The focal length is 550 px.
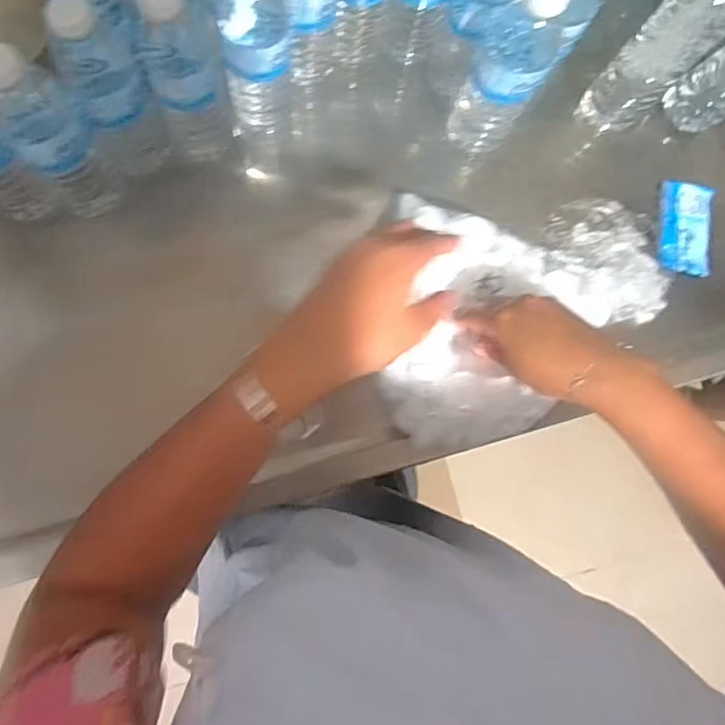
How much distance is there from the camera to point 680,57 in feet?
1.630

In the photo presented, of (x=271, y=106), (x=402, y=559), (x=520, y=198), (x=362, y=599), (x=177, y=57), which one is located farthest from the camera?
(x=520, y=198)

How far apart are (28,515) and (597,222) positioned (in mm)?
626

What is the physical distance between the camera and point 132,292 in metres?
0.553

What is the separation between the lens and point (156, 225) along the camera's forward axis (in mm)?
553

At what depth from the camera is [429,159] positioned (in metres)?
0.641

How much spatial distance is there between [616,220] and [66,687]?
23.49 inches

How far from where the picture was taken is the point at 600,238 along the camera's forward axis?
576mm

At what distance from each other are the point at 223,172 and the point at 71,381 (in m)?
0.264

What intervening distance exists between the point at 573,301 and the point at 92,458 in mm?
480

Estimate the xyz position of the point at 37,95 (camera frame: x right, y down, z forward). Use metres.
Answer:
(-0.254, -0.209, 0.378)

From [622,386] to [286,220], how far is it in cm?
37.5

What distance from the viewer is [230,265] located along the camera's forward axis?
59.4 cm

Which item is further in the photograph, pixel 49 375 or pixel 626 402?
pixel 49 375

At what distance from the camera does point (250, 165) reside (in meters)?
0.583

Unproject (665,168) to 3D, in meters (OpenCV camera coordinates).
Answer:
(0.351, -0.233, 0.639)

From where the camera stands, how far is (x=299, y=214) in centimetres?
59.7

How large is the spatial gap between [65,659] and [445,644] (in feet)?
0.591

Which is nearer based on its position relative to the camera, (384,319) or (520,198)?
(384,319)

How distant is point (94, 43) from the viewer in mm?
380

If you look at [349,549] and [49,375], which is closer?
[349,549]

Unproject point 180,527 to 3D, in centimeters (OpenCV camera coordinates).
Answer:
(-10.8, 9.1, 33.1)

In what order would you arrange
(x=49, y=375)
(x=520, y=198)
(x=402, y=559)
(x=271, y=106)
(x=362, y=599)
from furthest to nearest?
(x=520, y=198), (x=271, y=106), (x=49, y=375), (x=402, y=559), (x=362, y=599)
